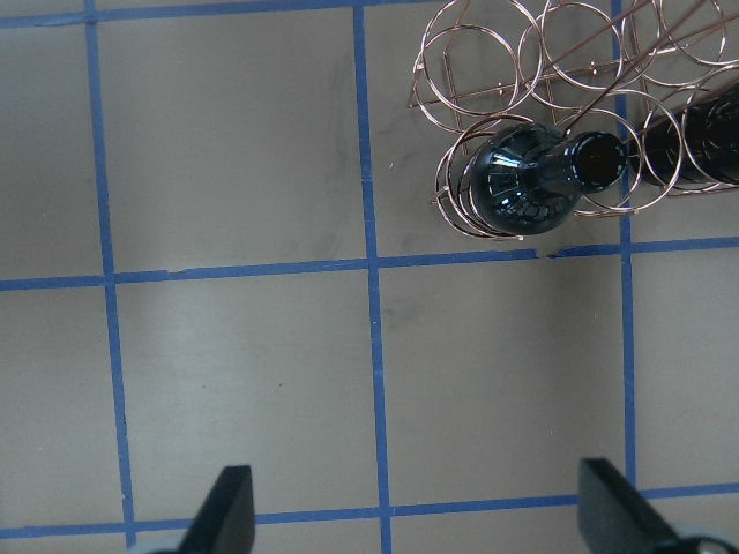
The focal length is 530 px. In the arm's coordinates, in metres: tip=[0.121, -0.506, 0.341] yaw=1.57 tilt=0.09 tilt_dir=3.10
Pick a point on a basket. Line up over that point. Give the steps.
Basket: at (498, 69)
Spot straight below the gripper: (384, 337)
Gap right in the picture ~ 0.107 m
Gap up in the picture ~ 0.245 m
Picture right, in the arm's axes = (cos(yaw), sin(yaw)) = (cos(1.57), sin(1.57)) = (0.001, 1.000)
Picture up, in the arm's axes = (-sin(yaw), cos(yaw)) = (-1.000, 0.001)
Move = gap right * picture right + gap up * picture up = 0.107 * (0.001, 1.000) + 0.245 * (-1.000, 0.001) = (-0.245, 0.107) m
New position = tip + move = (0.121, -0.506) + (-0.245, 0.107) = (-0.124, -0.399) m
Length of the move = sqrt((-0.245)**2 + 0.107**2) = 0.267 m
Lined up to begin with (within 0.02 m)? 0.267 >= 0.02, so no
